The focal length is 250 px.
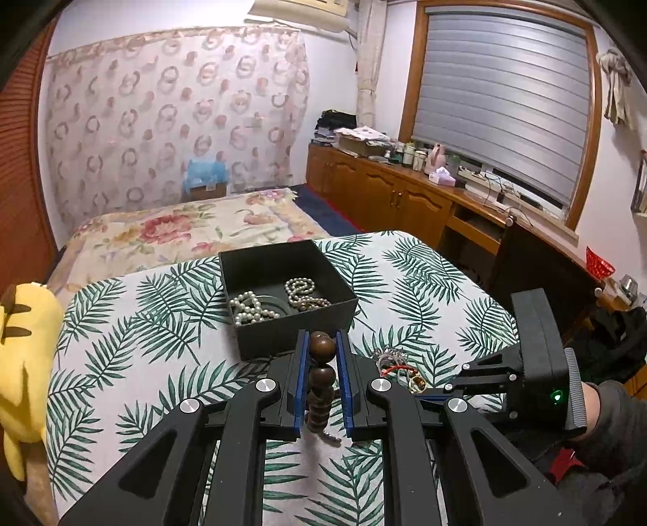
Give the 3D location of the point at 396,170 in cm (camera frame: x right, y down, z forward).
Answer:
(48.9, -70.4, 151.0)

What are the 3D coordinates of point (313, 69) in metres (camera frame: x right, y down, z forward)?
(-0.088, -1.862, 1.684)

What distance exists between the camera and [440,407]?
0.219 ft

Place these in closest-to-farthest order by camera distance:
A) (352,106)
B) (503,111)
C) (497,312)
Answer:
(497,312) < (503,111) < (352,106)

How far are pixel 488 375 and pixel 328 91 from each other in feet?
8.192

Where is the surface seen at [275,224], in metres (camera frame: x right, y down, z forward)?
(-0.224, -0.236, 1.129)

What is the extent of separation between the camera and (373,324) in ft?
1.004

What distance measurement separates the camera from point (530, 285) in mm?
650

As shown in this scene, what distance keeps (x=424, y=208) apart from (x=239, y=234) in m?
1.046

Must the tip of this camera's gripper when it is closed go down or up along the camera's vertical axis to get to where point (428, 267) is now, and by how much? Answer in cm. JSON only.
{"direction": "up", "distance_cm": 5.0}

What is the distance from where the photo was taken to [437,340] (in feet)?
0.966

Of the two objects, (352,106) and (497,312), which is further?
(352,106)

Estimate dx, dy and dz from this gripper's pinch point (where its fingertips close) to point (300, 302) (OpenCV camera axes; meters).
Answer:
(-0.028, -0.001, 0.175)

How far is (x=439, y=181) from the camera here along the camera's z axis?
132.1 centimetres

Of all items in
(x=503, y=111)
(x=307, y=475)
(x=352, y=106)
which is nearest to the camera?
(x=307, y=475)

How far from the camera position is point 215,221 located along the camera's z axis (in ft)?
3.605

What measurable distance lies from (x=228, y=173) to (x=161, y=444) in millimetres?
2199

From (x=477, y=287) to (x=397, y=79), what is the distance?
6.890ft

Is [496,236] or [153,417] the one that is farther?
[496,236]

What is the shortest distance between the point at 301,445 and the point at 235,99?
220.0cm

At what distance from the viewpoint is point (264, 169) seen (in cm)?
202.8

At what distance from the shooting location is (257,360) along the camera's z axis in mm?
242

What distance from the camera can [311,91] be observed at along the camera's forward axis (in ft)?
5.968

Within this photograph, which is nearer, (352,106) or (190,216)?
(190,216)

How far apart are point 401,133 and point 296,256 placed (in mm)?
1960

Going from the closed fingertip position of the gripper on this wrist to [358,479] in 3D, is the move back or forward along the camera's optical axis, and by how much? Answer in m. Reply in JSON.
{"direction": "forward", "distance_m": 0.023}

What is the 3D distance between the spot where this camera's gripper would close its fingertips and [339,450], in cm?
12.5
